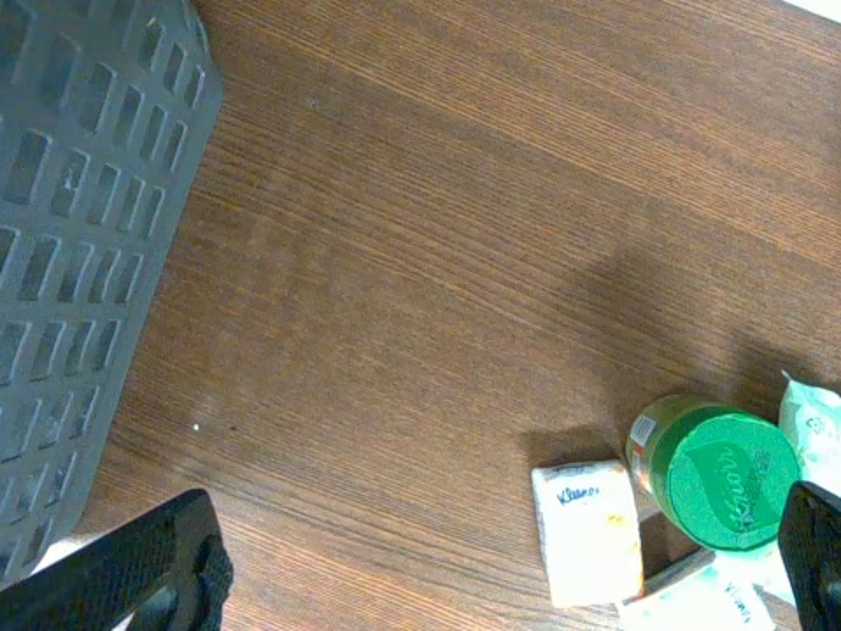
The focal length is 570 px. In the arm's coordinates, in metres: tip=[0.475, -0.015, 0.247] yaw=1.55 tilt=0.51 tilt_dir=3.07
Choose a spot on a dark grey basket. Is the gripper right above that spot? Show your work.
Dark grey basket: pixel (84, 86)
Where the gripper would land: (492, 395)
Error right in the image ≈ -0.166 m
Error up in the image ≈ 0.133 m
Image right, in the arm's axes = (cos(yaw), sin(yaw)) = (cos(1.55), sin(1.55)) = (0.021, 1.000)
Image up, in the arm's axes = (-sin(yaw), cos(yaw)) = (-1.000, 0.021)
Move = error right × image right + error up × image up = -0.166 × (0.021, 1.000) + 0.133 × (-1.000, 0.021) = (-0.136, -0.163) m
Goal = tip + move = (0.475, -0.015) + (-0.136, -0.163) = (0.339, -0.178) m
Distance to move = √((-0.136)² + (-0.163)²) = 0.212 m
Lined up (within 0.02 m)? 0.212 ≥ 0.02, so no
